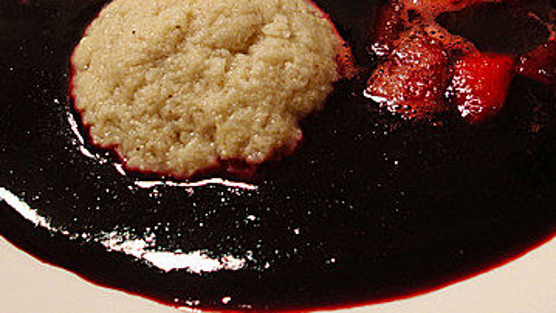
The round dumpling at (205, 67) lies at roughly 25.8 cm from the camera.
